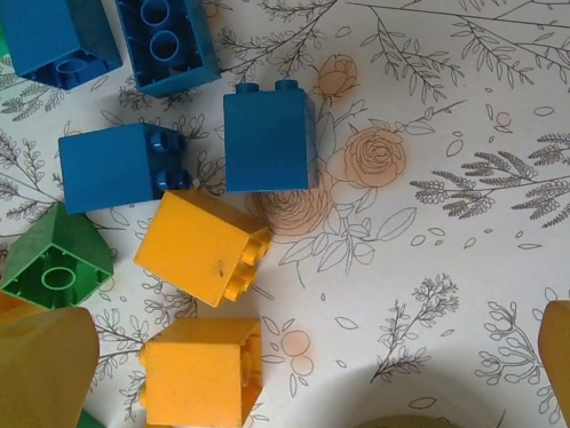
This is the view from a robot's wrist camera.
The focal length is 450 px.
To help a person at the camera spot the green block seen at (60,261), should I tell them it's left or right of the yellow block seen at (202,244)?
Left
Would light from a torch held at the orange lego seen at (202,364) have to travel right or left across the picture to reach the green block seen at (60,261)?
Left
Using screen coordinates where y increases downward, is the dy needed to move a cursor from the orange lego seen at (202,364) to the green block seen at (60,261) positive or negative?
Negative
